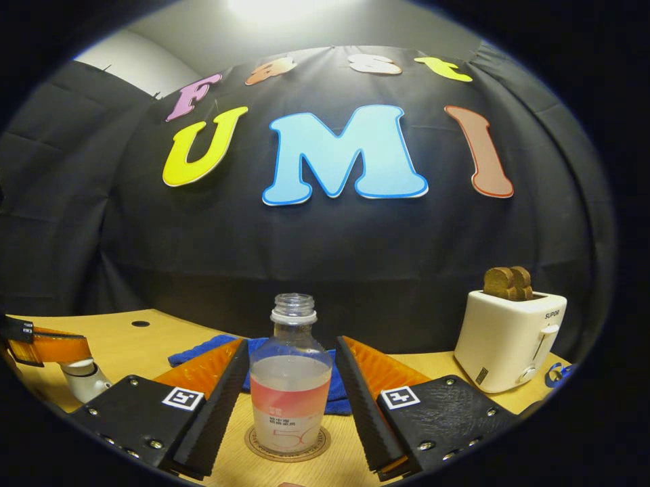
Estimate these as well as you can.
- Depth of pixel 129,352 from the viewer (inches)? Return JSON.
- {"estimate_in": 9.7}
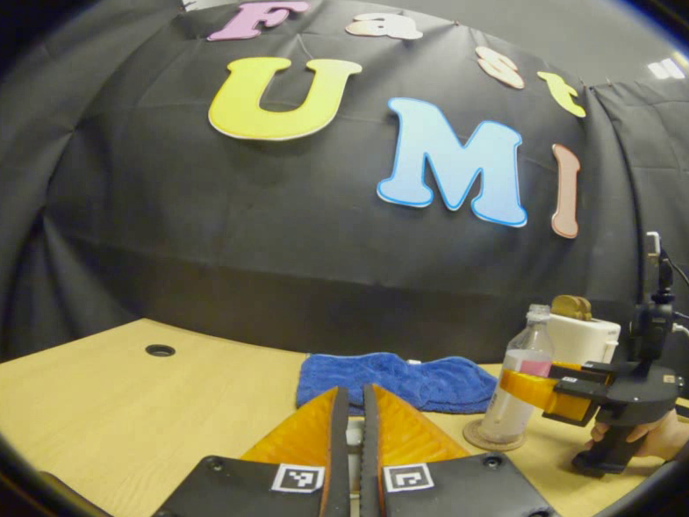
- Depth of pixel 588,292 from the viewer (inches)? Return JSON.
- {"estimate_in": 27.2}
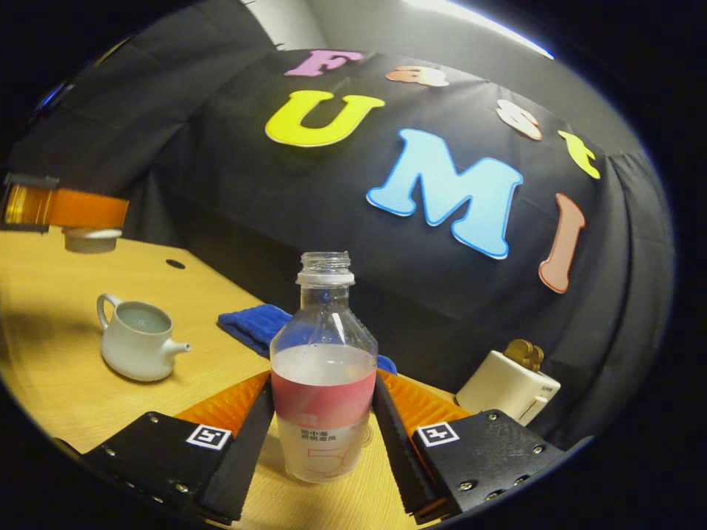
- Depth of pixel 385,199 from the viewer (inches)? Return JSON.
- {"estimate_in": 19.1}
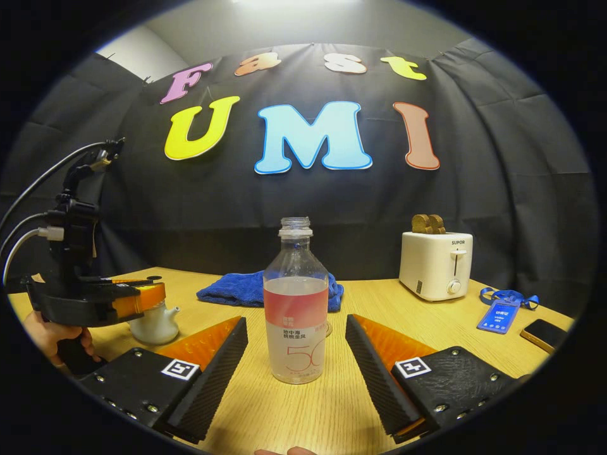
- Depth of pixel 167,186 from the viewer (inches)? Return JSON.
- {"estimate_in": 22.9}
